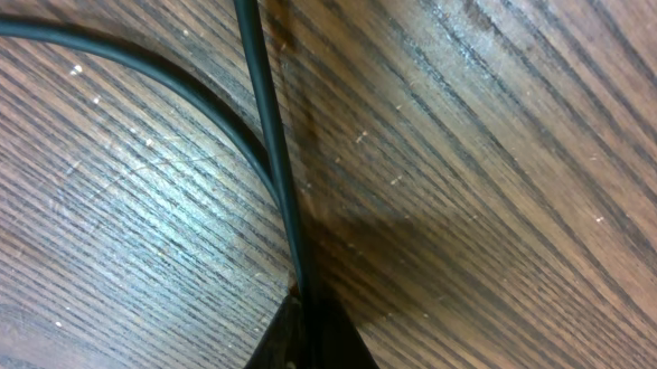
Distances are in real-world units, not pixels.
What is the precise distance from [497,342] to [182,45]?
108 millimetres

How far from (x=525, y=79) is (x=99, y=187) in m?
0.098

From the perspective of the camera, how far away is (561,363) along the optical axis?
10.2 centimetres

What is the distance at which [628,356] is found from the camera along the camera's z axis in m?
0.100

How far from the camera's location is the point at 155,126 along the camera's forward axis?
7.9cm

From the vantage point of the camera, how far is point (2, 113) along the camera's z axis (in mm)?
79

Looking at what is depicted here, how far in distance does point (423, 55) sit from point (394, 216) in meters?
0.036

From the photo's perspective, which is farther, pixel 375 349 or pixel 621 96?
pixel 375 349

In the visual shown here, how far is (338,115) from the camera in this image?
77 mm

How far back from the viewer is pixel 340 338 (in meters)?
0.069

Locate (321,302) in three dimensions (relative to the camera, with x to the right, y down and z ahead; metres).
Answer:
(-0.002, 0.029, 0.090)

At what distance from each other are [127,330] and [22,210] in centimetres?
4.2

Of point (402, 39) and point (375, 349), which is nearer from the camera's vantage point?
point (402, 39)

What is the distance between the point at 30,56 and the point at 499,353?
0.135 metres

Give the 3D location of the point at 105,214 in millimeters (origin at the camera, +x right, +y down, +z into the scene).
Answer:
(-55, 7, 88)

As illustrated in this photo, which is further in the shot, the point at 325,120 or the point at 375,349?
the point at 375,349

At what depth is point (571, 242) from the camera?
0.287 ft

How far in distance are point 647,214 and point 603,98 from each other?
0.031 meters

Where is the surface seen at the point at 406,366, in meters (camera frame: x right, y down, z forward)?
(0.022, 0.052, 0.104)

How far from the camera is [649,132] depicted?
0.077 m

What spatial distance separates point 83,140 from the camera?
8.1 centimetres
